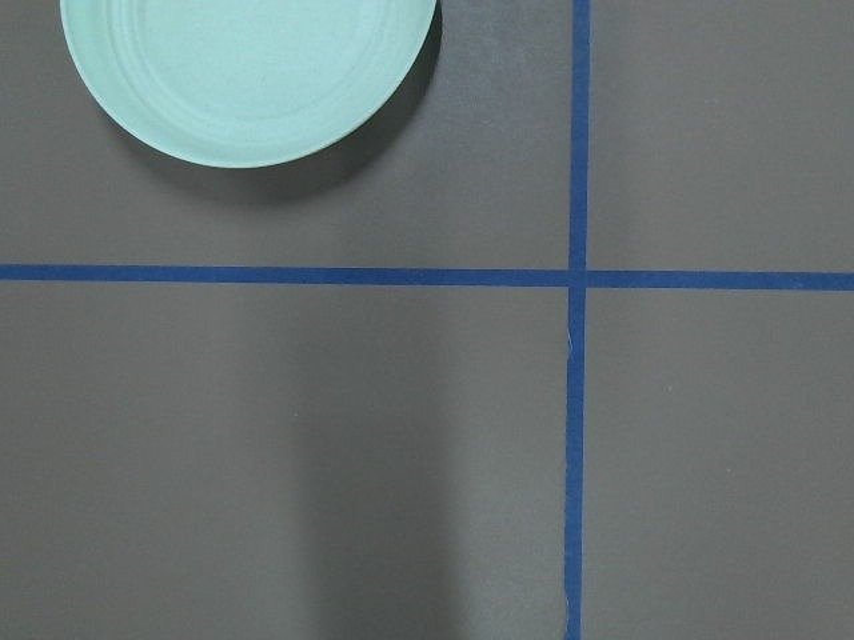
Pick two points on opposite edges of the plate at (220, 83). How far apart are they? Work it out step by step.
Real size ≈ 18.6 cm
Opposite edges: (86, 84), (399, 84)
Size in the image = 399 - 86 = 313 px
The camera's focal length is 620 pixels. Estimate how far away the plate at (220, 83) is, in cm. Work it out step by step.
Depth = focal length * real size / size in the image = 620 * 18.6 / 313 = 36.8 cm
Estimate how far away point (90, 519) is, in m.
0.389
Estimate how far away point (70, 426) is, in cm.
39.1
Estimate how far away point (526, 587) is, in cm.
36.5
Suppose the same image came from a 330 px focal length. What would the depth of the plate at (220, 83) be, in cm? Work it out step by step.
Depth = focal length * real size / size in the image = 330 * 18.6 / 313 = 19.6 cm
